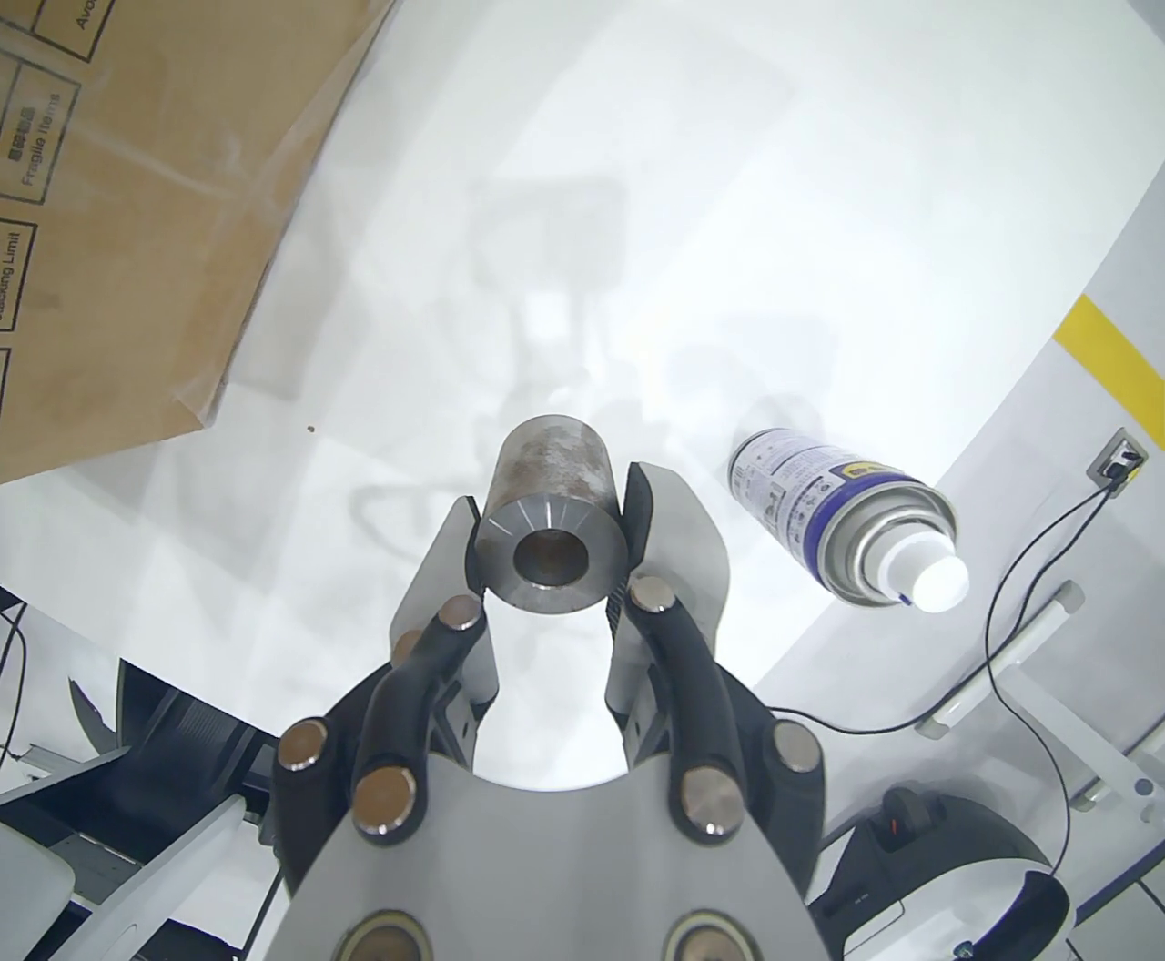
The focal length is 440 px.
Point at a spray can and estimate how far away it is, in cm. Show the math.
Position in the image: (839, 526)
Opposite edges: (824, 588), (872, 461)
Apparent size = sqrt((872 - 824)^2 + (588 - 461)^2) = 136 px
Real size: about 4.7 cm
Distance from the camera = focal length * real size / apparent size = 440 * 4.7 / 136 = 15.2 cm
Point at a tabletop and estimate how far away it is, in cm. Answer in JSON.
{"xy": [637, 227], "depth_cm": 19.1}
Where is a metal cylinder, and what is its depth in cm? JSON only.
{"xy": [551, 511], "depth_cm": 10.0}
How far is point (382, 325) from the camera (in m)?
0.21
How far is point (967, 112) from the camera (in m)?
0.17
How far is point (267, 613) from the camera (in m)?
0.27
